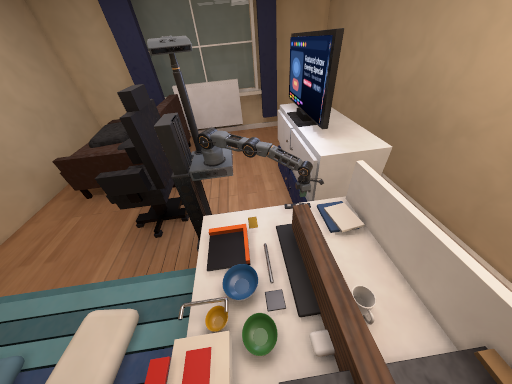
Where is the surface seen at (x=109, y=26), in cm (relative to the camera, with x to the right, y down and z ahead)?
(-226.4, -255.8, 291.9)

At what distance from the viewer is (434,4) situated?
165.3 centimetres

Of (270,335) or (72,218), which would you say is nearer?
(270,335)

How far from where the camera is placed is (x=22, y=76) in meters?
2.691

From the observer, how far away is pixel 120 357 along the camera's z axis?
0.857m

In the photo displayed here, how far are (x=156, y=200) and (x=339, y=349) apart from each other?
1.833 meters

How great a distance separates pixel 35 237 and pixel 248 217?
9.313 ft

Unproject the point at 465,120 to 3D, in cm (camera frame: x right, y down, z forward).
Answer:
(171.0, -58.4, 154.1)

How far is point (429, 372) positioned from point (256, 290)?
58.9cm

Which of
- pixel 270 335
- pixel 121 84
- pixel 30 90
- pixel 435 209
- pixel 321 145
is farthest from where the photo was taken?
pixel 121 84

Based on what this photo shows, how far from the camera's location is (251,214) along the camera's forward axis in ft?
4.036

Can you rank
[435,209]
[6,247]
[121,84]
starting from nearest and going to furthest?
[435,209] → [6,247] → [121,84]

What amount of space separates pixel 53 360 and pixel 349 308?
1.357m

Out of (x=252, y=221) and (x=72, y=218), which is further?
(x=72, y=218)

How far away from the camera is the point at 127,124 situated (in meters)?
1.388

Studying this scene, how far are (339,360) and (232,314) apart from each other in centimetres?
41.2

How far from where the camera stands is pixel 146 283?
3.771 ft

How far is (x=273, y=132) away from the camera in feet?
13.659

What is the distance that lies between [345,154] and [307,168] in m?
0.545

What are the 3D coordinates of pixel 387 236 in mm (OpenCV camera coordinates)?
(641, 217, 920)

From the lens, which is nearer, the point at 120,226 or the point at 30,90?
the point at 120,226

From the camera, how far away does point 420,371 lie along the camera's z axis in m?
0.536

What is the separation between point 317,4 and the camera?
3.257m
